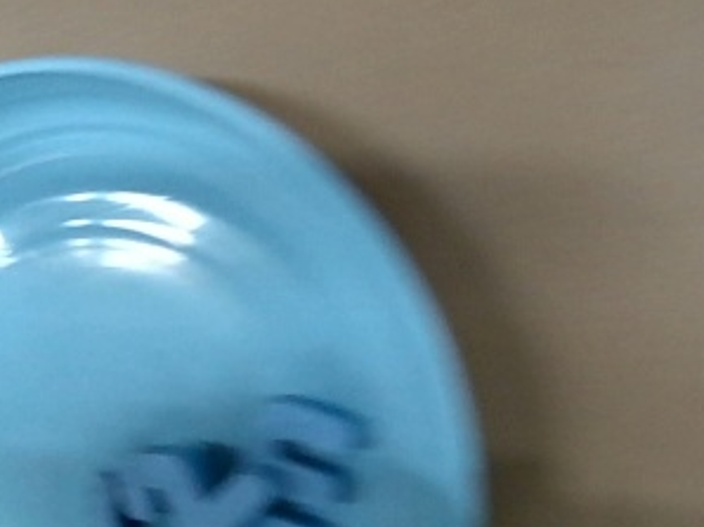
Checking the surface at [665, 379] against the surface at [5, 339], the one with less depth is the surface at [665, 379].
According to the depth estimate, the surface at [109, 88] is 8 in from the camera.
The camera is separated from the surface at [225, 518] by 9 in.
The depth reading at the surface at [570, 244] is 8 in.
